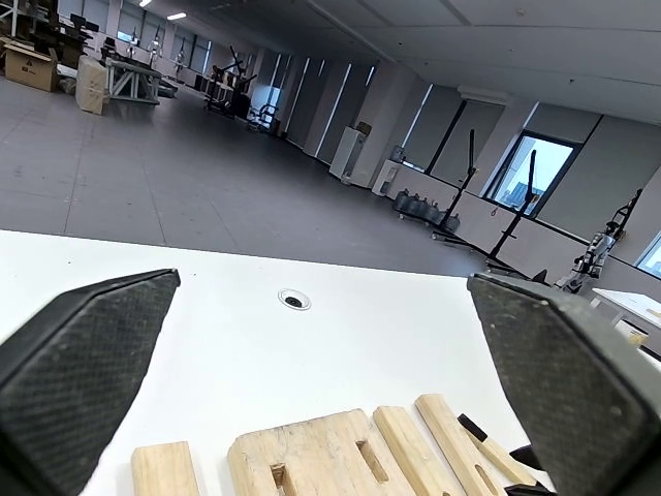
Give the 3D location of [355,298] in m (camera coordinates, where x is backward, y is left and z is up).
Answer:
(-0.596, -0.050, -0.065)

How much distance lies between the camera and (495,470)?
0.34 m

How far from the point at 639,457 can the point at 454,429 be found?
32.5 centimetres

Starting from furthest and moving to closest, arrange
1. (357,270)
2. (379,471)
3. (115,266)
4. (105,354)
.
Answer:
(357,270) → (115,266) → (379,471) → (105,354)

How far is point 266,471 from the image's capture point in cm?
23.5

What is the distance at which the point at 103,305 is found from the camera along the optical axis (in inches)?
2.58

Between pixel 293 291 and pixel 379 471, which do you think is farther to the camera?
pixel 293 291

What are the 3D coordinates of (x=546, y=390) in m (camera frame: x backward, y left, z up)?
(-0.082, -0.057, -0.033)

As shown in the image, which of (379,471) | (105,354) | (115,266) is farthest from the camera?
(115,266)

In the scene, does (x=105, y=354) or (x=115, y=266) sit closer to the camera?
(x=105, y=354)

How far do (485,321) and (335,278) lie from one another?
0.54 metres

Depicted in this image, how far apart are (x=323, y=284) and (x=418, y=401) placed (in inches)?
10.81

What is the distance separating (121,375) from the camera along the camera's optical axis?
74 mm

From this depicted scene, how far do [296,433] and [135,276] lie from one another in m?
0.24

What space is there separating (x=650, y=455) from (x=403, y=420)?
11.66 inches

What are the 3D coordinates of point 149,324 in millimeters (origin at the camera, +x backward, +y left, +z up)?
(-84, 48, -16)

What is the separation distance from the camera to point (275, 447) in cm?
25.3

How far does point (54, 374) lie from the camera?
5.5cm

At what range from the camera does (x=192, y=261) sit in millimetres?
495

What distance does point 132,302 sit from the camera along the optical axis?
0.07 metres

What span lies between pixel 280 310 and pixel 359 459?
0.805 ft

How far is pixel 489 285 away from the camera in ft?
0.31

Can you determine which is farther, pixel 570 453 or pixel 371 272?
pixel 371 272
